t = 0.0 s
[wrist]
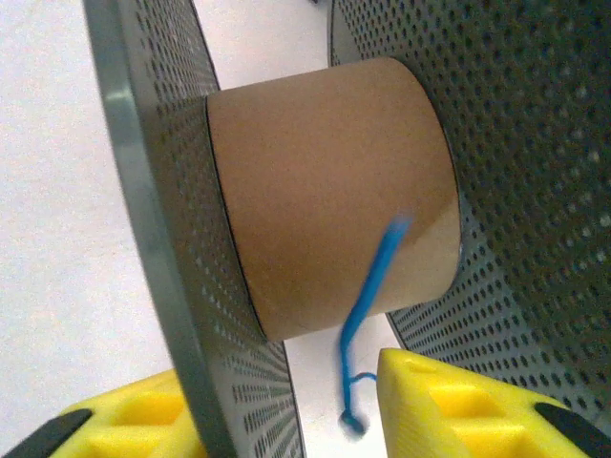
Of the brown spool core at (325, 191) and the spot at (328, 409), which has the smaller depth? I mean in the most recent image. the brown spool core at (325, 191)
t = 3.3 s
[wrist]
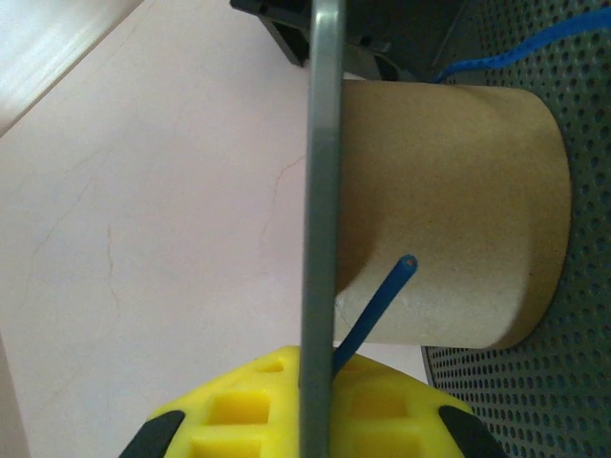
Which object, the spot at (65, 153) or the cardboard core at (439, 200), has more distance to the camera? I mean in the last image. the spot at (65, 153)
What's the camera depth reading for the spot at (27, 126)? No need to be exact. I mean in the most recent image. 489 millimeters
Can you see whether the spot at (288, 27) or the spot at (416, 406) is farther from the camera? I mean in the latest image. the spot at (288, 27)
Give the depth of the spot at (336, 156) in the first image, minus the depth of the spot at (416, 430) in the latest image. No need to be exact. 42 millimeters
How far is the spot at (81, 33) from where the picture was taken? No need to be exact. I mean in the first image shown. 245 millimeters
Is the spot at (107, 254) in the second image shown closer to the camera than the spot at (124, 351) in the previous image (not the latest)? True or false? false
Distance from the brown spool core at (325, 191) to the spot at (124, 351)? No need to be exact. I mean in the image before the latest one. 186 millimeters
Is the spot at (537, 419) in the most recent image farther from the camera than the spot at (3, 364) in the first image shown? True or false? false
